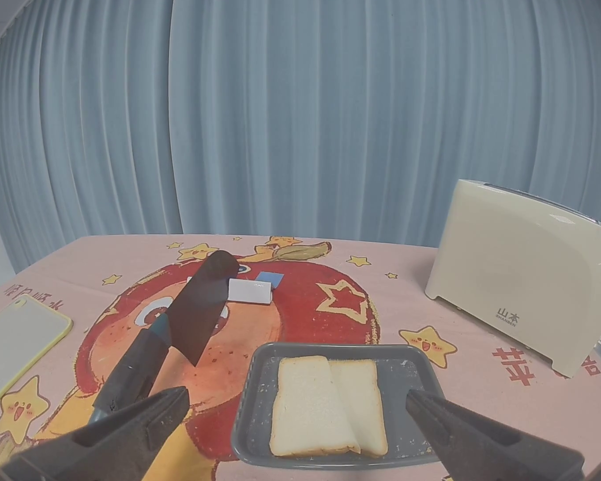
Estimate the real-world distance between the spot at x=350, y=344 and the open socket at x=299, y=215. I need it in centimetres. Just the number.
can't see any open socket
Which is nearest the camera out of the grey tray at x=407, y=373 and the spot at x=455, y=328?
grey tray at x=407, y=373
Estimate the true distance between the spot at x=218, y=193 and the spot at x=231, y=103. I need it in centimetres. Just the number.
39
